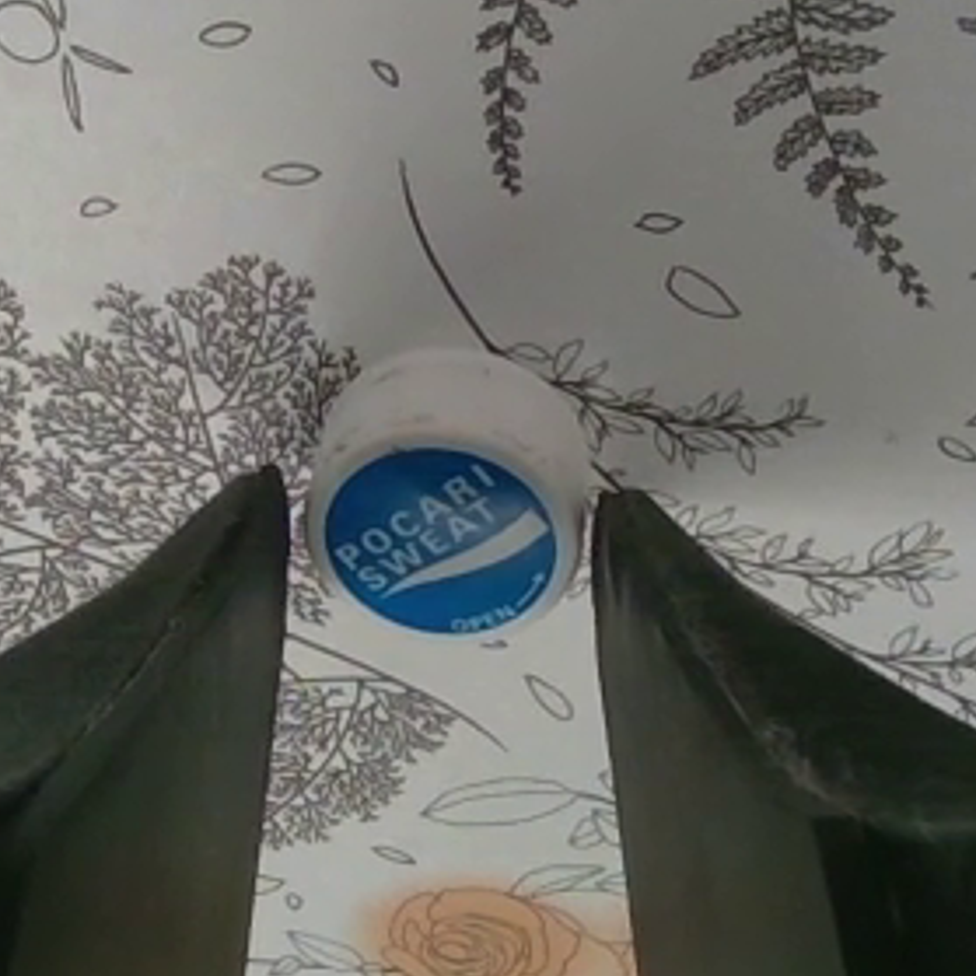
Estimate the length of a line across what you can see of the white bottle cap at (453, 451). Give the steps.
Physical span ≈ 3.0 cm
Edges: (428, 630), (468, 349)
Apparent span = √((468 − 428)² + (630 − 349)²) = 284 px
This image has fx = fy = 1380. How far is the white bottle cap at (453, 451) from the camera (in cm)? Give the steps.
Depth = focal length × physical span ÷ apparent span = 1380 × 3.0 ÷ 284 = 14.6 cm
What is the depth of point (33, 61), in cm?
13.7
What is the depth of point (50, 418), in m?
0.159
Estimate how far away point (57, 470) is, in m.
0.162
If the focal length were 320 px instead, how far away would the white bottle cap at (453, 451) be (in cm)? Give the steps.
Depth = focal length × physical span ÷ apparent span = 320 × 3.0 ÷ 284 = 3.4 cm
